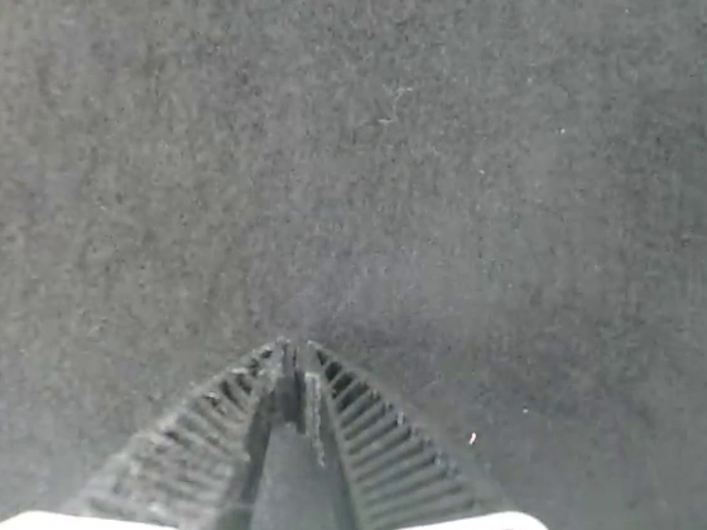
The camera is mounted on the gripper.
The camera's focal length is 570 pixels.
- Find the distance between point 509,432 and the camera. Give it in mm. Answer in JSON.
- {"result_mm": 142}
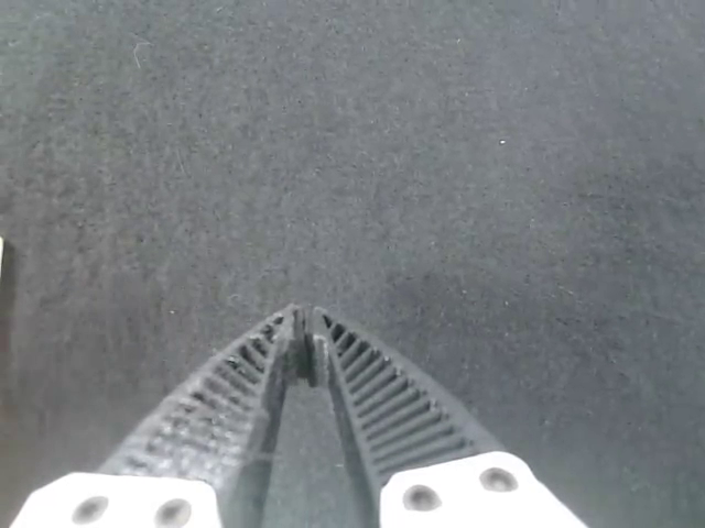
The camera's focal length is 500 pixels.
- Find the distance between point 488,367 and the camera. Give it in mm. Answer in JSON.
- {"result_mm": 165}
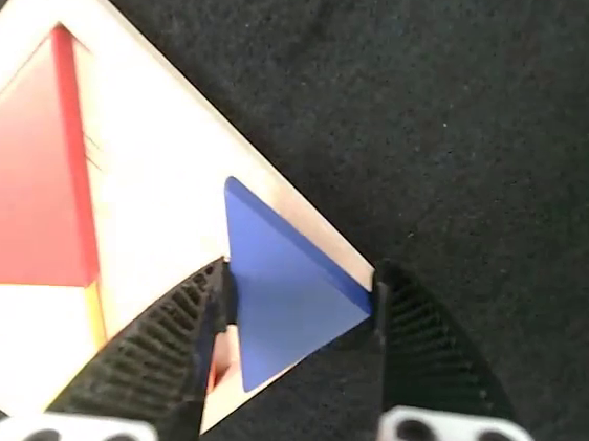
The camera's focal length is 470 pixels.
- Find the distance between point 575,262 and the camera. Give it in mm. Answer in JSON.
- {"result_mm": 146}
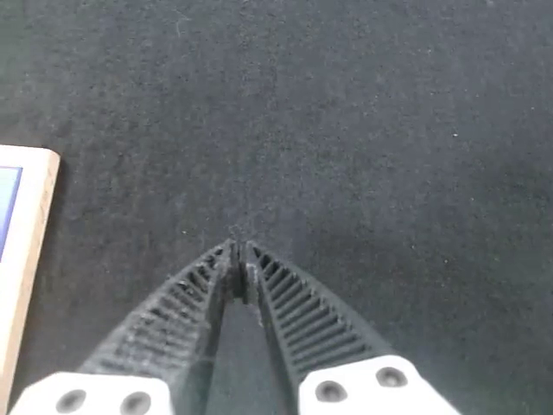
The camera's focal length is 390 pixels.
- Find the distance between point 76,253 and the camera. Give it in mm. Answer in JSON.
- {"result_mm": 169}
